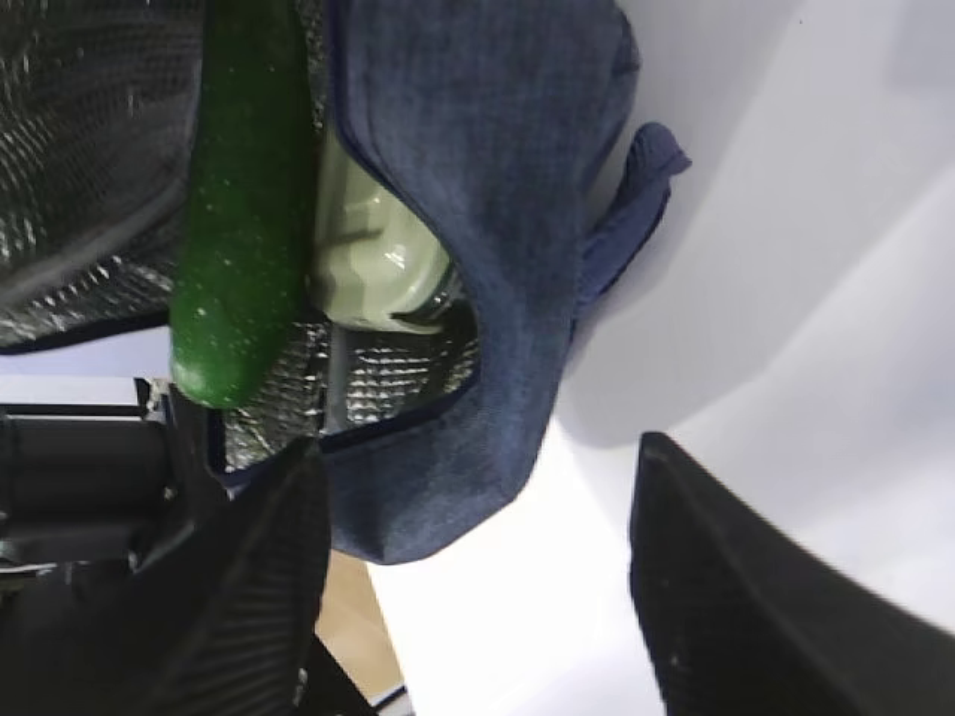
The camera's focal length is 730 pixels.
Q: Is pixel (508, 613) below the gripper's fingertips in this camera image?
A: yes
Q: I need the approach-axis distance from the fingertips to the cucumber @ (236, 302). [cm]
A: 12.5 cm
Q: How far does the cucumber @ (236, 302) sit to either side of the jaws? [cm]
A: 7.5 cm left
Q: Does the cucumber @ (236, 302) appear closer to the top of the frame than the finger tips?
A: yes
